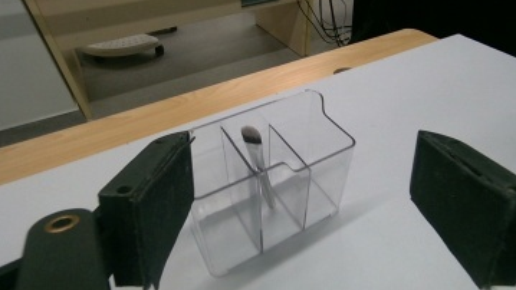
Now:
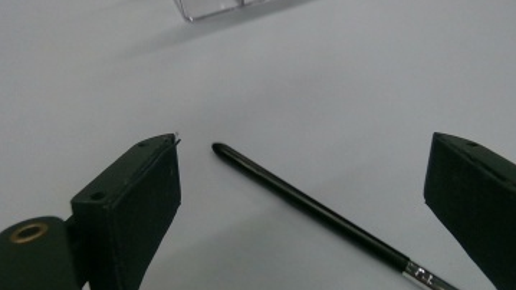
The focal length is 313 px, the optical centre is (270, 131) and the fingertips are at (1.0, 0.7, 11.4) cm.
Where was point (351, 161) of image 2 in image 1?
out of view
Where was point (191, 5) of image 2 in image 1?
[215, 254]
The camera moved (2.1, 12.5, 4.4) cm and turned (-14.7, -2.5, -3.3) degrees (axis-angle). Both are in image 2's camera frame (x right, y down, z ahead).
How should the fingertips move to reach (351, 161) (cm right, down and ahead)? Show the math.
In image 1: out of view, so can't triangulate
Depth by eye ~ 15.8 cm
Right of the camera = (x - centre x) * depth / focal length = (351 - 270) * 15.8 / 313 = 4.1 cm
Down from the camera = (y - centre y) * depth / focal length = (161 - 131) * 15.8 / 313 = 1.5 cm
From the fingertips = (right, down, depth) - fingertips = (4.1, 1.5, 15.8) - (1.0, 0.7, 11.4) = (3.1, 0.8, 4.4) cm
Between the fingers? no
